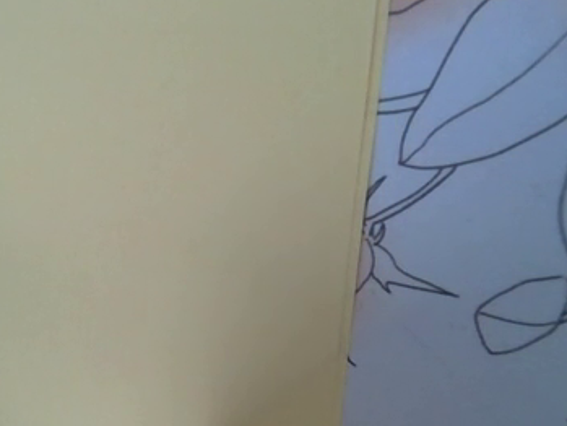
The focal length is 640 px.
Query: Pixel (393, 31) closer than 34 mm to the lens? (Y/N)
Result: N.
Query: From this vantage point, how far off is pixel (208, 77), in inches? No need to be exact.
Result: 3 in.
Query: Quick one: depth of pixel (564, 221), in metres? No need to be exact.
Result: 0.06 m.
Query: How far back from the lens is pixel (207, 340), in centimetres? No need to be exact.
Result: 9 cm.
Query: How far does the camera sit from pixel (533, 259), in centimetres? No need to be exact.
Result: 6 cm.
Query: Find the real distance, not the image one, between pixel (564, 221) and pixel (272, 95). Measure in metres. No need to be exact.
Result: 0.03 m.
